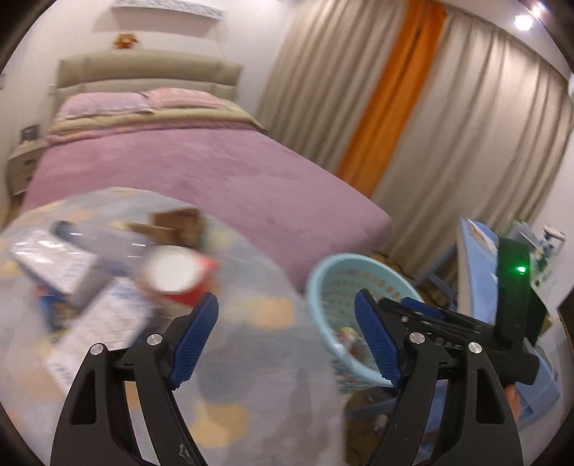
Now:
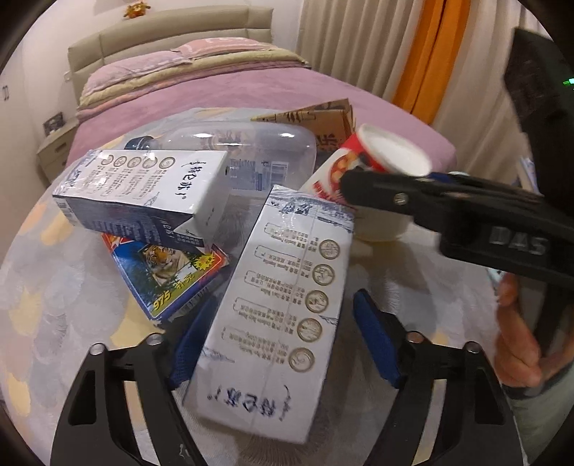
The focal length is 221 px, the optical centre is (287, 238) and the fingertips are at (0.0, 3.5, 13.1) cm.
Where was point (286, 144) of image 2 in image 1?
[135, 251]
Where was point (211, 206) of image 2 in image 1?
[82, 290]
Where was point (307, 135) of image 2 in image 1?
[151, 245]
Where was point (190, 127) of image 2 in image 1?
[90, 223]
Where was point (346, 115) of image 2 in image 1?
[178, 232]
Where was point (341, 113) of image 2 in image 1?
[175, 231]
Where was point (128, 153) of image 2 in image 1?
[51, 237]
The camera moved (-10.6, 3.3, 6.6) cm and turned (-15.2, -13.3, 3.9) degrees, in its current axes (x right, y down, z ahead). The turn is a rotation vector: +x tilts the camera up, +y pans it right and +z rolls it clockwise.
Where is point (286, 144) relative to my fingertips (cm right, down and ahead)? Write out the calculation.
In image 1: (135, 251)
Lens distortion: too large to triangulate
Depth ≈ 14.2 cm
Right of the camera ≈ -0.1 cm
Down from the camera ≈ -6.4 cm
Offset = (right, down, depth) − fingertips = (-0.1, -6.4, 14.2) − (0.0, 3.5, 13.1) = (-0.1, -9.9, 1.1) cm
Between the fingers? no
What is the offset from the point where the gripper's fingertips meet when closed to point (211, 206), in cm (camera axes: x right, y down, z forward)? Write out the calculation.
In image 1: (82, 290)
Lens distortion: too large to triangulate
Depth ≈ 11.1 cm
Right of the camera ≈ -4.0 cm
Down from the camera ≈ -1.7 cm
Offset = (right, down, depth) − fingertips = (-4.0, -1.7, 11.1) − (0.0, 3.5, 13.1) = (-4.0, -5.2, -2.0) cm
Between the fingers? no
